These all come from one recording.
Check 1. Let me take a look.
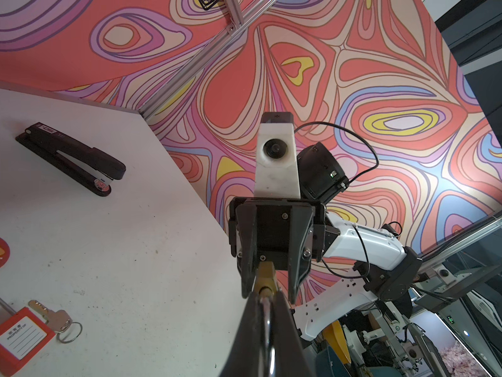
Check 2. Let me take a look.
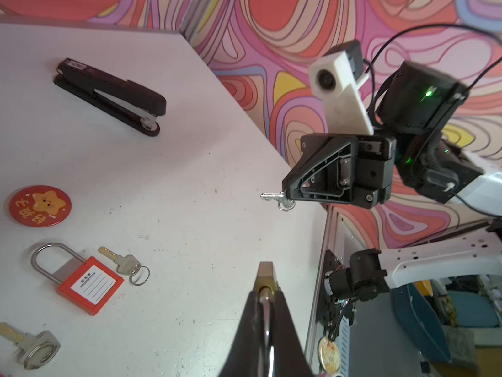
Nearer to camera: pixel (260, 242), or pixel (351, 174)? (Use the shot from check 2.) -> Pixel (351, 174) sits closer.
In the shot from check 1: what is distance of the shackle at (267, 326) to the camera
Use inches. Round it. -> 3 inches, roughly.
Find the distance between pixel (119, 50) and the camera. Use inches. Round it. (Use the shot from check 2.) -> 18 inches or so.
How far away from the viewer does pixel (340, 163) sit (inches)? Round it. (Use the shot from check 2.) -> 8 inches, roughly.
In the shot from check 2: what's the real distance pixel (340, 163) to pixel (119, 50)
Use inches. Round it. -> Somewhere around 20 inches.
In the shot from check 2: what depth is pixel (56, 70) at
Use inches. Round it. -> Roughly 14 inches.
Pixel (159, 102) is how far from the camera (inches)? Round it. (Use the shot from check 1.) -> About 31 inches from the camera.
